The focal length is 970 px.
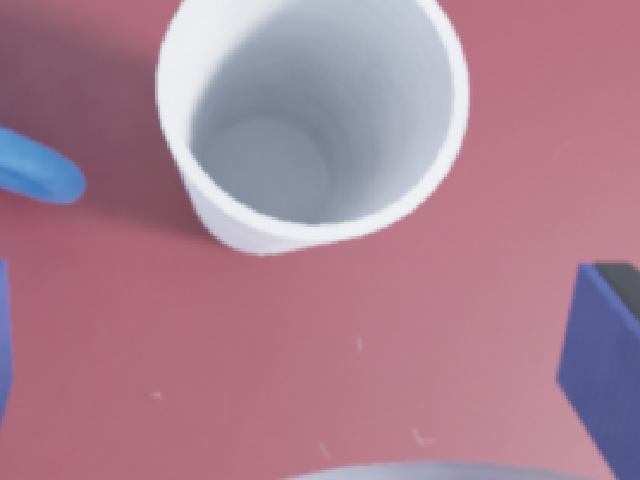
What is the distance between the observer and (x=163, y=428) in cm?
31.3

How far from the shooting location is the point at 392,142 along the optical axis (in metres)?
0.262

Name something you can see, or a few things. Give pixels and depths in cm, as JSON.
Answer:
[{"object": "cup", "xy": [309, 96], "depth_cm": 30.1}]

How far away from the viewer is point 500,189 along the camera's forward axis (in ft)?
1.119

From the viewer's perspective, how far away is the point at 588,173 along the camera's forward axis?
1.138 ft
